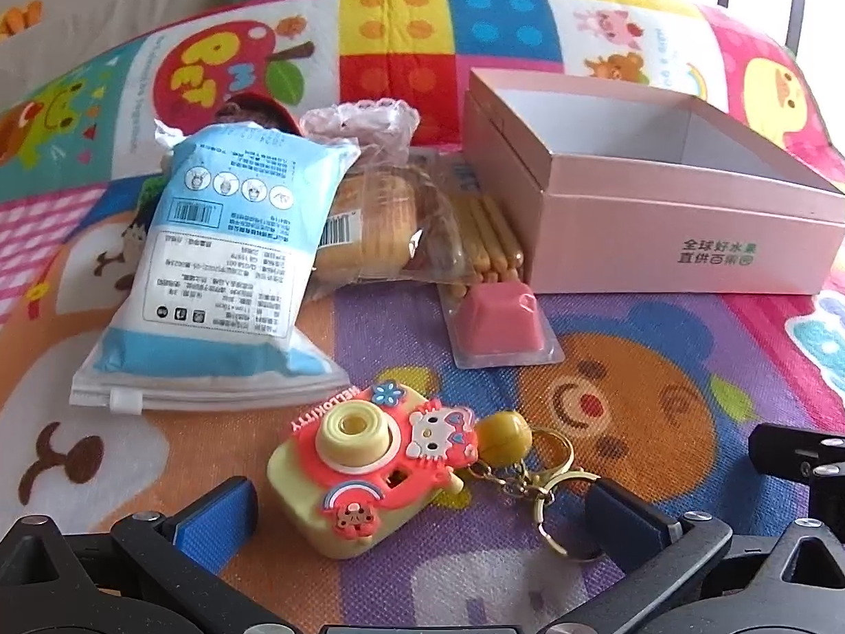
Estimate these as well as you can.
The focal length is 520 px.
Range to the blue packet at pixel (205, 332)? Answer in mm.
159 millimetres.

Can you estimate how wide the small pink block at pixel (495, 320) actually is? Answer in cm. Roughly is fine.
3 centimetres.

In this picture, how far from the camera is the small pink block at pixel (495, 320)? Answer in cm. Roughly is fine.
20 centimetres.

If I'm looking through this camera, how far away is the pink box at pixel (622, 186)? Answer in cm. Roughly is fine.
20 centimetres.

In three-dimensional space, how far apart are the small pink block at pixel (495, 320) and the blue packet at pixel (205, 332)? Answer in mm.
107 millimetres.

